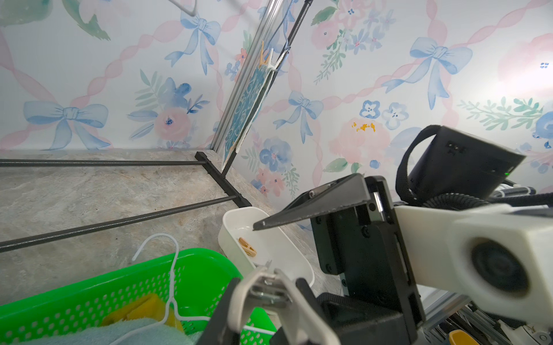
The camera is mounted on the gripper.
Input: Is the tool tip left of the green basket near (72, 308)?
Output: No
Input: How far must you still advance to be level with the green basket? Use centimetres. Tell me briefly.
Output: 5.7cm.
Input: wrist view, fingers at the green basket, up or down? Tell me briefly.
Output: Down, in the camera frame.
